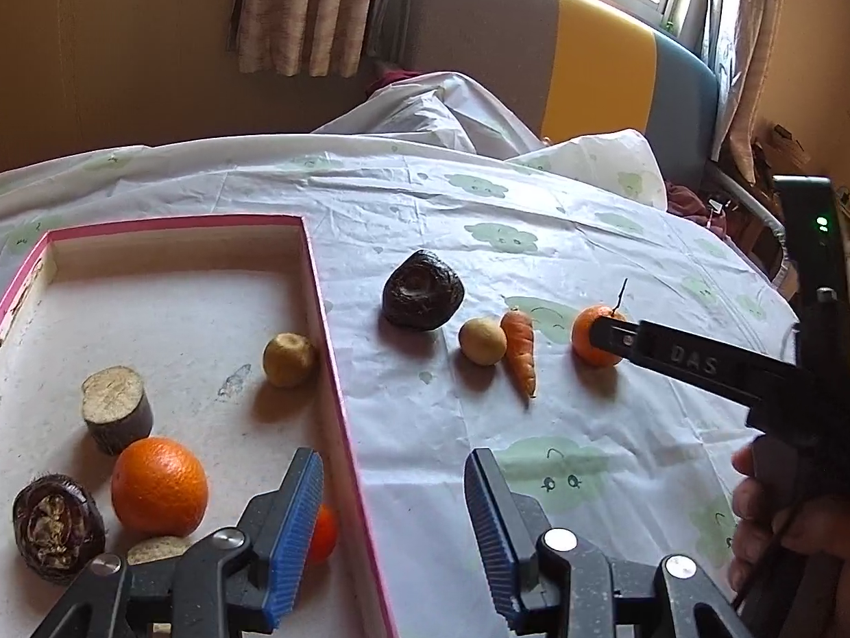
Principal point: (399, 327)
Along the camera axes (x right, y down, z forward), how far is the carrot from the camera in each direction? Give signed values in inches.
[2.9, -0.4, 9.5]
